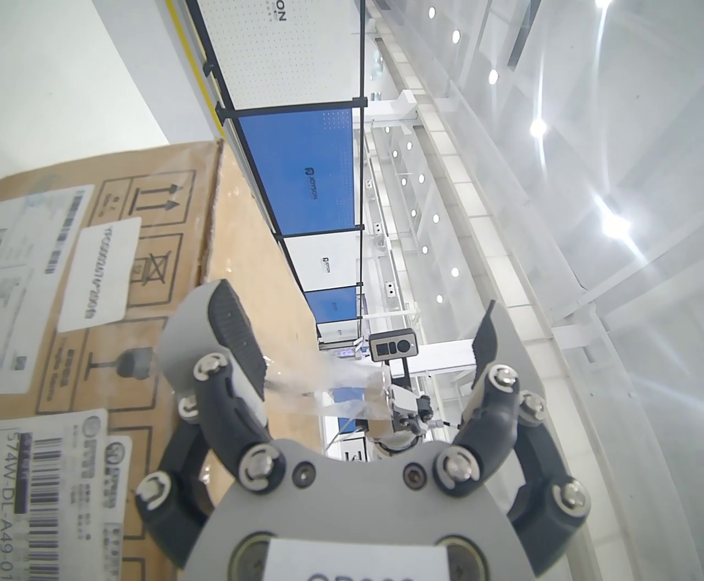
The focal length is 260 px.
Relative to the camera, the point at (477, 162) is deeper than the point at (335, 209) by 2.58 metres.
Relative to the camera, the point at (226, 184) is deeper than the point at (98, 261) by 0.03 metres.
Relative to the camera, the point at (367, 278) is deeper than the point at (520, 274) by 1.82 metres.
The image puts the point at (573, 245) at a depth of 3.97 metres.
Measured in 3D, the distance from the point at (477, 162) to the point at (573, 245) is 2.70 metres.
